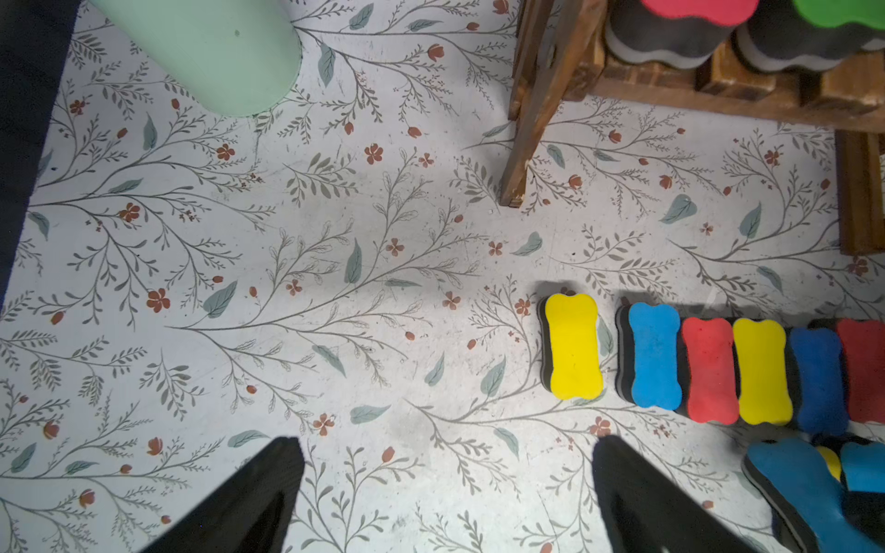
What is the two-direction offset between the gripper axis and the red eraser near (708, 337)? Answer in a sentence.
To line the gripper up with the red eraser near (708, 337) in its own frame, it should move 0.194 metres to the right and 0.051 metres down.
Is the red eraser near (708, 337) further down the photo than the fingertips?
No.
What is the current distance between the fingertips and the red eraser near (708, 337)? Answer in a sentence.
The red eraser near (708, 337) sits 0.234 metres from the gripper's fingertips.
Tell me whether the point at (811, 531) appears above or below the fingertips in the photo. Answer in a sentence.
The point at (811, 531) appears below the fingertips in the photo.
